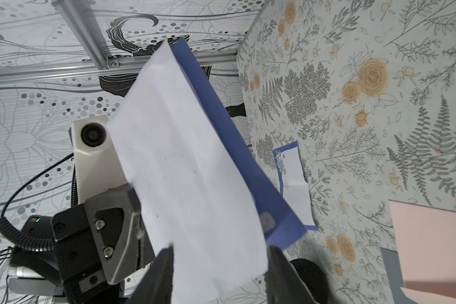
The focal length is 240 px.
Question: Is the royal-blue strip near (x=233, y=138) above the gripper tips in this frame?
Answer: Yes.

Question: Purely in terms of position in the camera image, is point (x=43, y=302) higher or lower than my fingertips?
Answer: Lower.

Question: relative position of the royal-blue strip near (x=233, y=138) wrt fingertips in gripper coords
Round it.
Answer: Right: 1 cm, up: 3 cm and forward: 4 cm.

